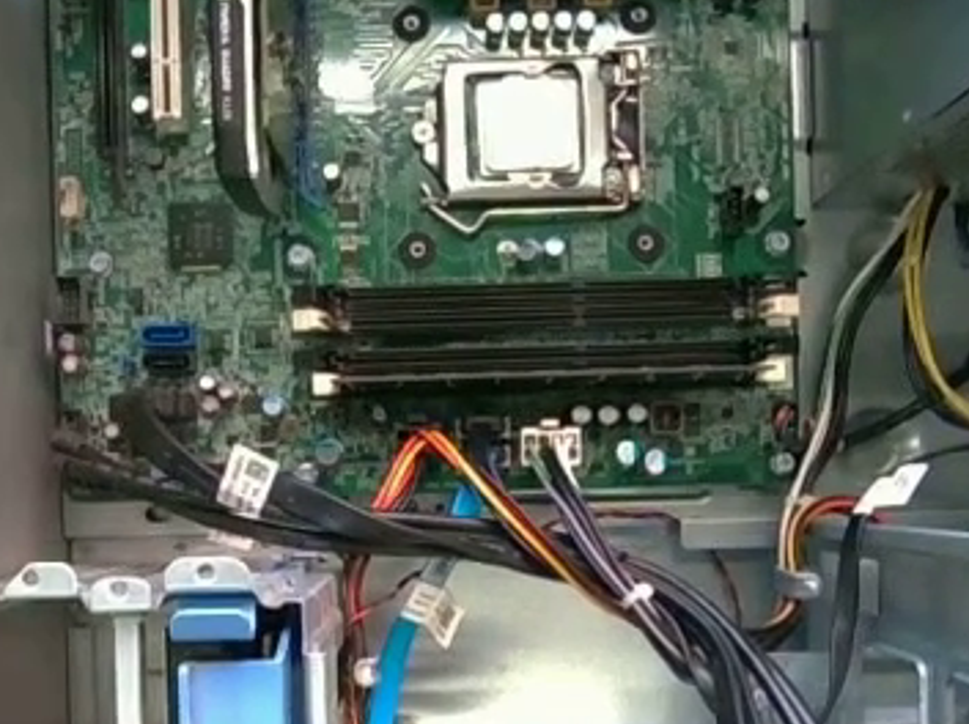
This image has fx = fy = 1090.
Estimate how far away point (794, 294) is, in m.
0.341
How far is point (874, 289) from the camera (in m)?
0.349
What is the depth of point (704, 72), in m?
0.357
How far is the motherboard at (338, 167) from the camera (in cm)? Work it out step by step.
Real size ≈ 24.4 cm
Edges: (56, 167), (791, 167)
Size in pixels = 791 - 56 = 735 px
Distance = focal length · real size / size in pixels = 1090 · 24.4 / 735 = 36.2 cm
